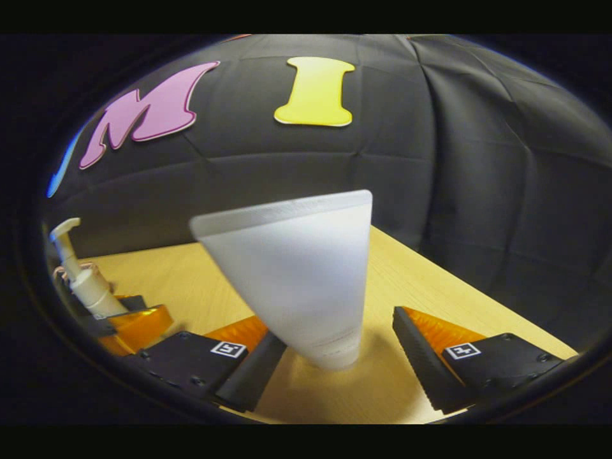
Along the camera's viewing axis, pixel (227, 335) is 9.2 centimeters out.
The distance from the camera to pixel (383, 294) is 20.8 centimeters.
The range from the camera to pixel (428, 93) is 39.6 centimeters.
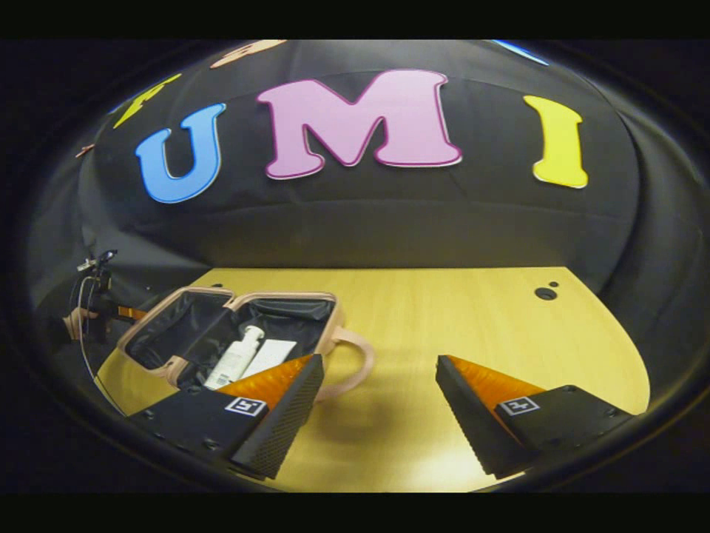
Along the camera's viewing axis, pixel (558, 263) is 45.5 centimeters out.
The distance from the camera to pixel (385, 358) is 32.8 centimeters.
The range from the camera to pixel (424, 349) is 33.5 centimeters.
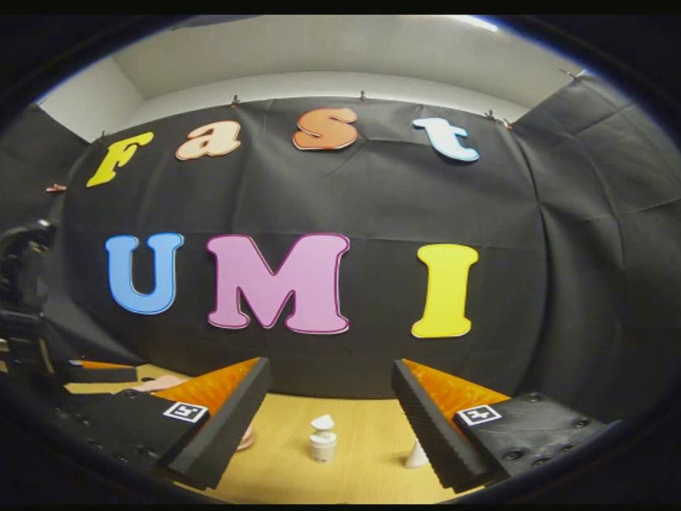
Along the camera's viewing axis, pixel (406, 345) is 59.4 centimeters out.
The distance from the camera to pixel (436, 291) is 61.0 centimeters.
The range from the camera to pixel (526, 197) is 70.3 centimeters.
